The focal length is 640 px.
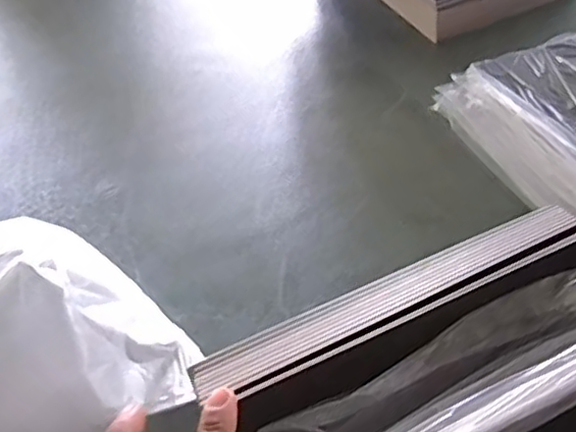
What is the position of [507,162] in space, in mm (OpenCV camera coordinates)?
(235, -57, 662)

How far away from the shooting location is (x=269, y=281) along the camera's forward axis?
1.997ft

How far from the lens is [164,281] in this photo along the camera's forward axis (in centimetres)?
62.8

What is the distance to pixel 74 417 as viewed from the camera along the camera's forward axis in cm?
48.4

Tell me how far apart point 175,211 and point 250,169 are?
0.091 m

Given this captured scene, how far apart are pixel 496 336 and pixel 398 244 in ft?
0.918

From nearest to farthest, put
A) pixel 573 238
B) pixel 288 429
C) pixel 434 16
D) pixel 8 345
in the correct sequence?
pixel 288 429 < pixel 573 238 < pixel 8 345 < pixel 434 16

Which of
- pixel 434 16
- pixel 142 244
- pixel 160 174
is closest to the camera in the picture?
pixel 142 244

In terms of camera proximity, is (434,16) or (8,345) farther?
(434,16)

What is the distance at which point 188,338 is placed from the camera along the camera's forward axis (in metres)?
0.572

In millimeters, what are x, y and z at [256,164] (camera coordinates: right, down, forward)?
(-32, -56, 719)

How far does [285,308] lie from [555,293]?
28.0cm

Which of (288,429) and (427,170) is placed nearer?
(288,429)

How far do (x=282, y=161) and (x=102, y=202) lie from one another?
197 mm

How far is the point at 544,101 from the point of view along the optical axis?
0.674 m

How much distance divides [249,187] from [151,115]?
20.0cm

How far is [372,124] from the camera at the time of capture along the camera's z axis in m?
0.756

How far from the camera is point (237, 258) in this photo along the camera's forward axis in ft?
2.089

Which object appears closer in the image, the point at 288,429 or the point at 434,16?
the point at 288,429

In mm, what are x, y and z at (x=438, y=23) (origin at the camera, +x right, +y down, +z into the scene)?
(199, -251, 830)

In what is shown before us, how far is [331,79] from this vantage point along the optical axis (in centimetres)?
81.2

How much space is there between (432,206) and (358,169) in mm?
95

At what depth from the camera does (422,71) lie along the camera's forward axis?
2.695 feet
